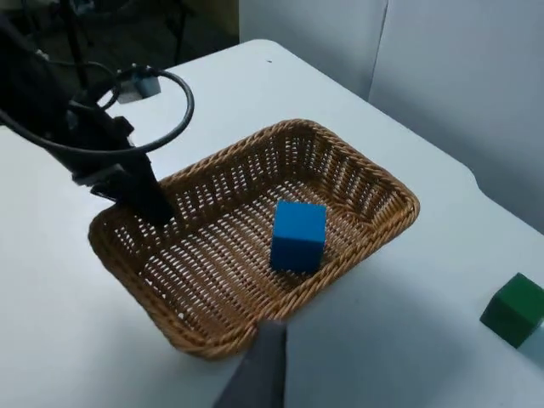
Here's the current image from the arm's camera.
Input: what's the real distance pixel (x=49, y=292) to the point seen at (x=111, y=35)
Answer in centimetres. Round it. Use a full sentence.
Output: The 3D distance between pixel (x=49, y=292) and the point seen at (x=111, y=35) comes to 229 cm.
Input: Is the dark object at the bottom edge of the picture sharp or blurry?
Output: Blurry
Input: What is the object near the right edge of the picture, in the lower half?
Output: A green block
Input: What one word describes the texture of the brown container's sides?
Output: Woven
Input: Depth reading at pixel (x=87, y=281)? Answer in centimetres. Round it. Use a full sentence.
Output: The picture puts pixel (x=87, y=281) at a depth of 60 cm.
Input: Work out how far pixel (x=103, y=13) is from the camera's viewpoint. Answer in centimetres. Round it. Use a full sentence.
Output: The camera is separated from pixel (x=103, y=13) by 266 cm.
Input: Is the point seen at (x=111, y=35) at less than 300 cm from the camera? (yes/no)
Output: yes
